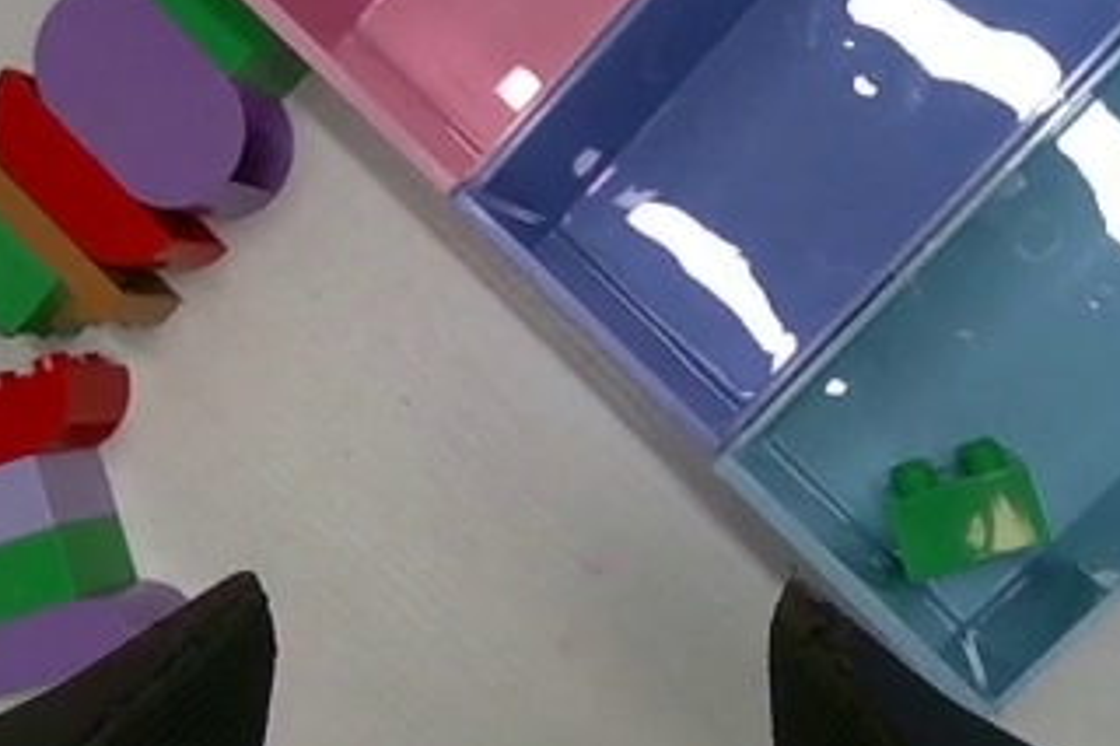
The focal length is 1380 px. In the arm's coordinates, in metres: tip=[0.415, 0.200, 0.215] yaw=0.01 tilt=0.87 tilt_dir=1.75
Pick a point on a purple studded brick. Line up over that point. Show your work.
Purple studded brick: pixel (127, 82)
Spot straight below the gripper: (704, 493)
Error right in the picture ≈ -0.139 m
Error up in the picture ≈ 0.100 m
Picture right, in the arm's axes = (cos(yaw), sin(yaw)) = (cos(0.01), sin(0.01)) = (1.000, 0.010)
Picture up, in the arm's axes = (-sin(yaw), cos(yaw)) = (-0.010, 1.000)
Move = error right · picture right + error up · picture up = -0.139 · (1.000, 0.010) + 0.100 · (-0.010, 1.000) = (-0.140, 0.099) m
New position = tip + move = (0.415, 0.200) + (-0.140, 0.099) = (0.275, 0.299) m
Length of the move = √((-0.140)² + 0.099²) = 0.171 m
Lined up before the move (within 0.02 m)? 0.171 ≥ 0.02, so no
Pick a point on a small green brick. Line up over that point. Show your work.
Small green brick: pixel (40, 572)
Spot straight below the gripper: (704, 493)
Error right in the picture ≈ -0.167 m
Error up in the picture ≈ -0.022 m
Picture right, in the arm's axes = (cos(yaw), sin(yaw)) = (cos(0.01), sin(0.01)) = (1.000, 0.010)
Picture up, in the arm's axes = (-sin(yaw), cos(yaw)) = (-0.010, 1.000)
Move = error right · picture right + error up · picture up = -0.167 · (1.000, 0.010) + (-0.022) · (-0.010, 1.000) = (-0.167, -0.024) m
New position = tip + move = (0.415, 0.200) + (-0.167, -0.024) = (0.248, 0.176) m
Length of the move = √((-0.167)² + (-0.024)²) = 0.169 m
Lined up before the move (within 0.02 m)? 0.169 ≥ 0.02, so no
